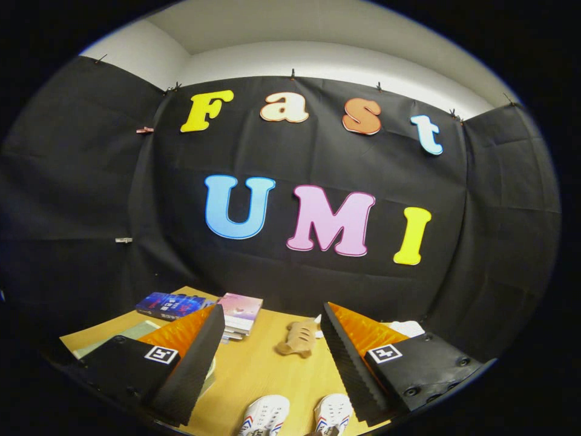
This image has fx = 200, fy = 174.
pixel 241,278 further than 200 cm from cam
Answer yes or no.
no
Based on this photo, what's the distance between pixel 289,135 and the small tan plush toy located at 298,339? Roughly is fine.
98 cm
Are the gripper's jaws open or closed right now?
The gripper is open.
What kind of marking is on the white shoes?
Coloured stripes
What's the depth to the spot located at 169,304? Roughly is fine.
59 cm
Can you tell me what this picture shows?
A fisheye view past two dark gripper fingers shows a wooden table with a tan plush toy, books or boxes and a pair of white shoes, in front of a black cloth backdrop with colourful letters spelling "Fast UMI".
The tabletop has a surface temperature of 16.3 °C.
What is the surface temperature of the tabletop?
The tabletop's surface temperature is 16.3 °C.
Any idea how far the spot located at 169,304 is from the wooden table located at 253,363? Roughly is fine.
41 cm
